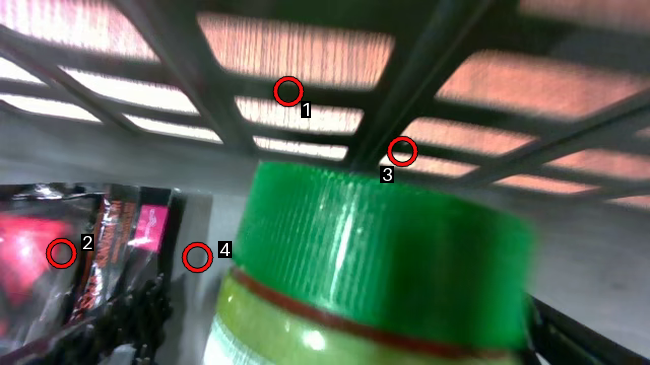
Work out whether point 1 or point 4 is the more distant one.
point 4
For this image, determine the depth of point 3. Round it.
9 cm
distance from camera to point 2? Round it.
10 cm
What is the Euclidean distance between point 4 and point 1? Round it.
8 cm
